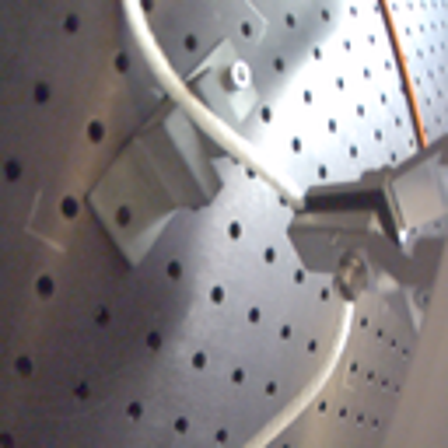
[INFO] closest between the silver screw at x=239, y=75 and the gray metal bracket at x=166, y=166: The gray metal bracket
